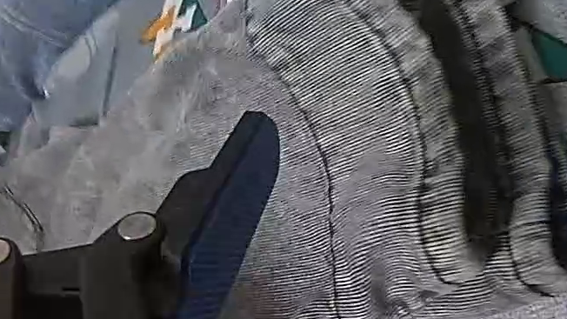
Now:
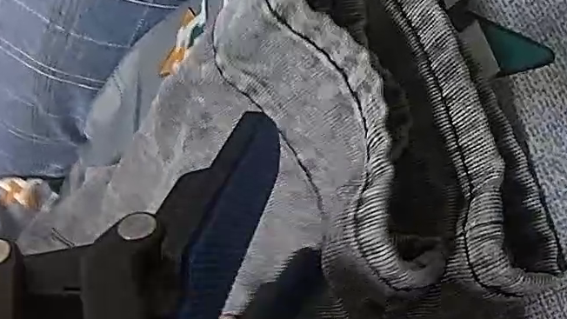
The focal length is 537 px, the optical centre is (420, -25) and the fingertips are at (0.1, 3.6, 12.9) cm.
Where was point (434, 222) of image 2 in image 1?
[480, 219]
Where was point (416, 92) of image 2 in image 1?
[464, 89]
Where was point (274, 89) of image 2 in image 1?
[309, 67]
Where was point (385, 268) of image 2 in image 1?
[449, 257]
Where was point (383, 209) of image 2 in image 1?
[457, 195]
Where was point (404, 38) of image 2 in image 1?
[458, 35]
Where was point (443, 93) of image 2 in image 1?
[494, 92]
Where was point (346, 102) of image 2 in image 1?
[393, 88]
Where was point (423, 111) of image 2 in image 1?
[470, 108]
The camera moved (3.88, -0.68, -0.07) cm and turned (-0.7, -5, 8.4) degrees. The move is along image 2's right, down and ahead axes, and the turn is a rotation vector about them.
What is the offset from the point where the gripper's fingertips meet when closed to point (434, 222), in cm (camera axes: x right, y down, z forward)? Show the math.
Match in image 1: (480, 219)
Lens distortion: large, but it has little effect on this depth
Without the rotation = (480, 219) rotated by (0.7, 5, -8.4) degrees = (563, 200)
Parallax in x = 563 − 434 = 129 px
Pixels from centre = 563 − 420 = 143 px
Depth = (focal length × move right − pixels from centre × move ahead) / parallax = (537 × 3.88 − 143 × (-0.07)) / 129 = (2083.56 − (-10.01)) / 129 = 2093.57 / 129 = 16.2 cm
Right of the camera ≈ 0.4 cm
Down from the camera ≈ 8.1 cm
From the fingertips = (right, down, depth) − fingertips = (0.4, 8.1, 16.2) − (0.1, 3.6, 12.9) = (0.3, 4.5, 3.3) cm
Between the fingers? no
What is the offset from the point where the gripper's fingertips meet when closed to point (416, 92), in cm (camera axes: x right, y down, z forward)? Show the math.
Match in image 1: (464, 89)
Lens distortion: small
Without the rotation = (464, 89) rotated by (0.7, 5, -8.4) degrees = (527, 72)
Parallax in x = 527 − 416 = 111 px
Pixels from centre = 527 − 420 = 107 px
Depth = (focal length × move right − pixels from centre × move ahead) / parallax = (537 × 3.88 − 107 × (-0.07)) / 111 = (2083.56 − (-7.49)) / 111 = 2091.05 / 111 = 18.8 cm
Right of the camera = (x − centre x) × depth / focal length = (416 − 420) × 18.8 / 537 = -0.1 cm
Down from the camera = (y − centre y) × depth / focal length = (92 − (-25)) × 18.8 / 537 = 4.1 cm
From the fingertips = (right, down, depth) − fingertips = (-0.1, 4.1, 18.8) − (0.1, 3.6, 12.9) = (-0.2, 0.5, 5.9) cm
Between the fingers? no
